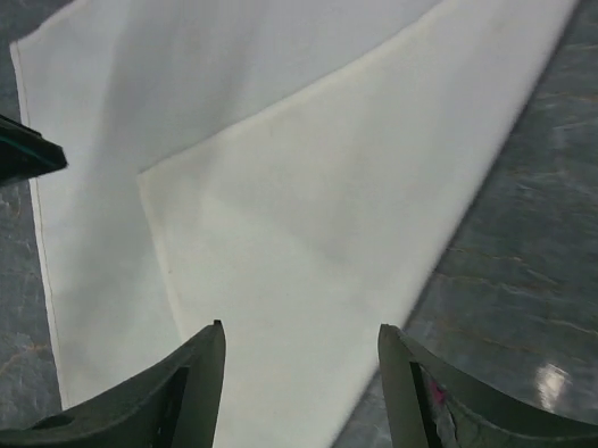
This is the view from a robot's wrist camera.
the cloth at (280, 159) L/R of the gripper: left
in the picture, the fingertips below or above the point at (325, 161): below
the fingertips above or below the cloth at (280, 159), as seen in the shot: below
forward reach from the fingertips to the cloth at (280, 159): 18 cm
